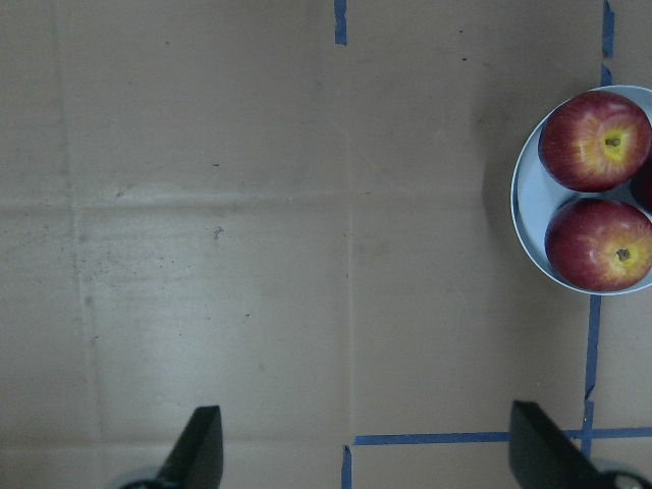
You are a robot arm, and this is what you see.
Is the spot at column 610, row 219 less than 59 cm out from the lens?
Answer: Yes.
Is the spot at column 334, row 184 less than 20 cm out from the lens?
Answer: No.
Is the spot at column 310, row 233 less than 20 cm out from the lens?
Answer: No.
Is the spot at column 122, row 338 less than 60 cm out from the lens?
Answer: Yes.
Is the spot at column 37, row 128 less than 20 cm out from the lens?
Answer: No.
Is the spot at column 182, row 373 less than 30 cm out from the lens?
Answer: No.
